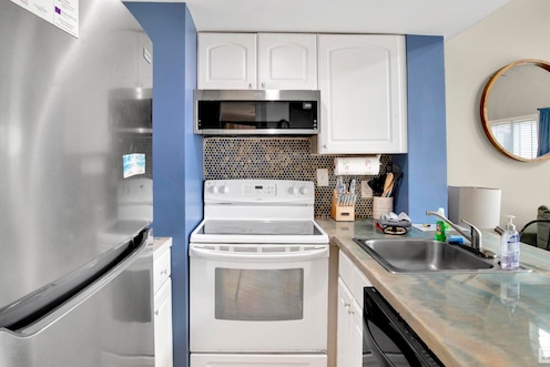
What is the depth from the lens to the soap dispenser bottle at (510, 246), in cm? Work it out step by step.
Edges: (511, 215), (509, 270)
Real size across the line of sight ≈ 21.5 cm
Size in the image = √((511 - 509)² + (270 - 215)²) = 55 px
Focal length ≈ 320 px
Distance from the camera = focal length × real size / size in the image = 320 × 21.5 / 55 = 125.1 cm
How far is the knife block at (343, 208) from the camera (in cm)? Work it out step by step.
Edges: (336, 189), (336, 221)
Real size across the line of sight ≈ 23.4 cm
Size in the image = 221 - 189 = 32 px
Distance from the camera = focal length × real size / size in the image = 320 × 23.4 / 32 = 234.0 cm
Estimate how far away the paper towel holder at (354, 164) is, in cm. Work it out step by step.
Edges: (334, 166), (380, 164)
Real size across the line of sight ≈ 32.9 cm
Size in the image = √((380 - 334)² + (166 - 164)²) = 46 px
Distance from the camera = focal length × real size / size in the image = 320 × 32.9 / 46 = 228.9 cm
